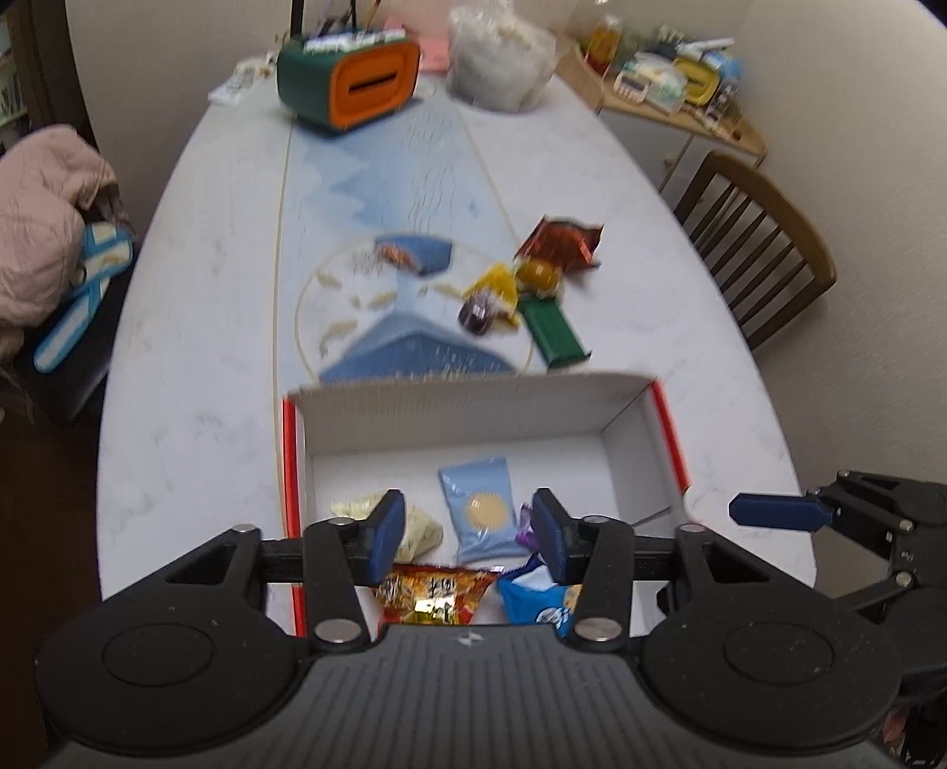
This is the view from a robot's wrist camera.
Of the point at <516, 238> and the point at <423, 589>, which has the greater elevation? The point at <423, 589>
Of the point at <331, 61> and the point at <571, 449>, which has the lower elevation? The point at <571, 449>
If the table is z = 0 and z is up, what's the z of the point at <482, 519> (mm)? 20 mm
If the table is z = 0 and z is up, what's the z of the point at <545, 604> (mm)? 61 mm
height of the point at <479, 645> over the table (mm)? 300 mm
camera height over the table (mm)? 367 mm
